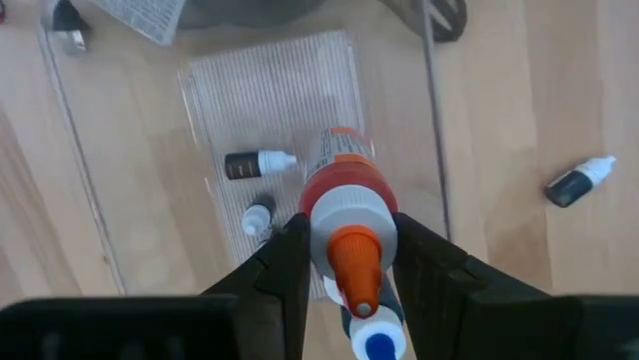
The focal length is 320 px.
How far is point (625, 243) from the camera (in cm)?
24.3
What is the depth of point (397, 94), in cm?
23.0
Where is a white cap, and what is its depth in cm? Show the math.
Position in the image: (256, 219)
Opposite edges: (256, 204), (256, 235)
Size in the image = 235 - 204 = 31 px
True size ~ 2.1 cm
Depth = focal length * true size / size in the image = 320 * 2.1 / 31 = 21.7 cm
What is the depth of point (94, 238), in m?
0.254
